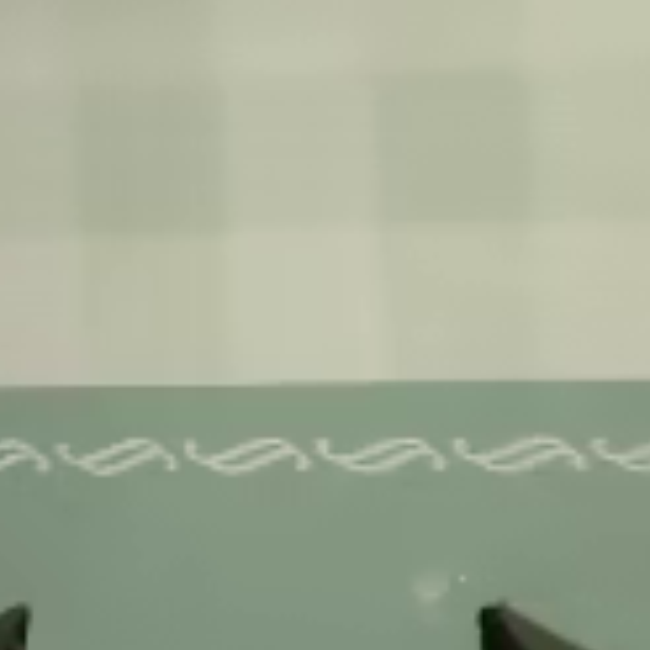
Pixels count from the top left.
> Distance between the spot at (599, 113) and the spot at (351, 414) please
A: 666 mm
B: 352 mm
C: 99 mm
D: 186 mm
C
> how far away is the spot at (351, 414) from the camera in this shot
A: 317 mm
B: 491 mm
C: 205 mm
A
> Camera-to-spot at (631, 203) range?
A: 582 mm
B: 315 mm
B
> So how far is the spot at (145, 272) from the spot at (356, 583)?
A: 64 mm
B: 100 mm
C: 155 mm
D: 243 mm
B
> Please tell me the depth of the spot at (145, 272) as seen from the camera.
A: 319 mm
B: 649 mm
C: 77 mm
D: 157 mm
A
> Checking: how far is the spot at (605, 240) from the spot at (192, 92)?
A: 68 mm
B: 188 mm
C: 113 mm
D: 41 mm
C
